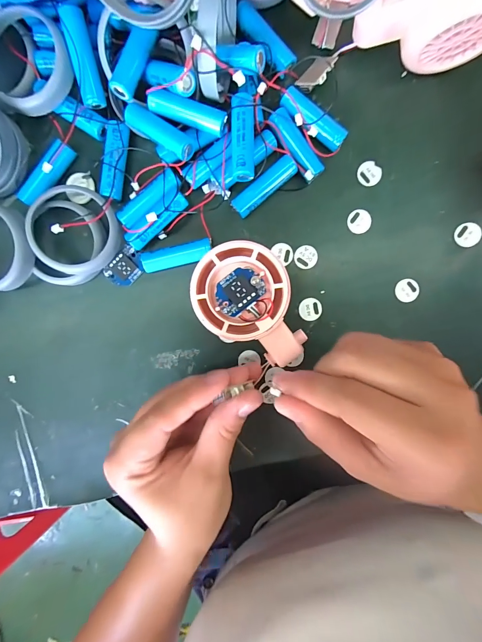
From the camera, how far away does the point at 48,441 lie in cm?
23.3

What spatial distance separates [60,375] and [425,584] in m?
0.26

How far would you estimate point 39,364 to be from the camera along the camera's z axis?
0.23 meters

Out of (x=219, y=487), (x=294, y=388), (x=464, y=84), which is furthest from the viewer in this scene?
(x=464, y=84)

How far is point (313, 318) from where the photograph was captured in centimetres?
22.5

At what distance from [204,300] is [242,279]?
25 mm

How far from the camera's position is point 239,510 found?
0.31m

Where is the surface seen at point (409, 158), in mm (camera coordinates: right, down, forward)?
(119, -114, 215)

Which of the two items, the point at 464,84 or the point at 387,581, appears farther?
the point at 464,84

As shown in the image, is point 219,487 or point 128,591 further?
point 128,591

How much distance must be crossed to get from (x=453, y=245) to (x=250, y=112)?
16.6cm

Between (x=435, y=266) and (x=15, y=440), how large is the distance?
337 mm

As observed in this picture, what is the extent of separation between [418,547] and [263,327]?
14.2cm

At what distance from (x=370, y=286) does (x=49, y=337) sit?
241 mm

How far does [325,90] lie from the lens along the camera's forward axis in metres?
0.21

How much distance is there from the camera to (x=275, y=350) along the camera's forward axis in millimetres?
193

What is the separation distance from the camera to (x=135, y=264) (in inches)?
8.65

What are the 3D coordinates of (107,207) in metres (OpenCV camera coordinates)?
(-0.089, -0.075, 0.204)

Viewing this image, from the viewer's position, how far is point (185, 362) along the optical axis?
227 millimetres

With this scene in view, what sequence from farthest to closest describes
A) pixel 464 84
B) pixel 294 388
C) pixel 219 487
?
pixel 464 84 → pixel 219 487 → pixel 294 388

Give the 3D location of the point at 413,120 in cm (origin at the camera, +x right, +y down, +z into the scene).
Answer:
(12.0, -13.9, 21.3)

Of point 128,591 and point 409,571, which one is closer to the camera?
point 409,571

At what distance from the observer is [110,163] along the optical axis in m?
0.20
